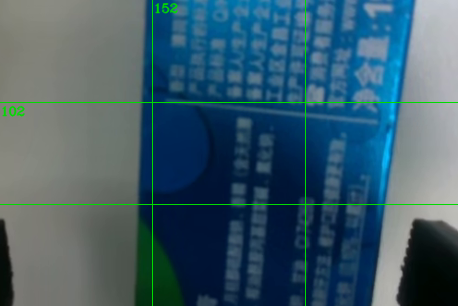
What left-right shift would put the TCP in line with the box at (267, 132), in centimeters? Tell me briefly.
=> 0.7 centimetres right or so.
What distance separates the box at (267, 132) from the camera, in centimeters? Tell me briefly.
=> About 8.8 centimetres from the camera.
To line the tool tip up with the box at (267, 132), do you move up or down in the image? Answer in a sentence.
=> Shift up.
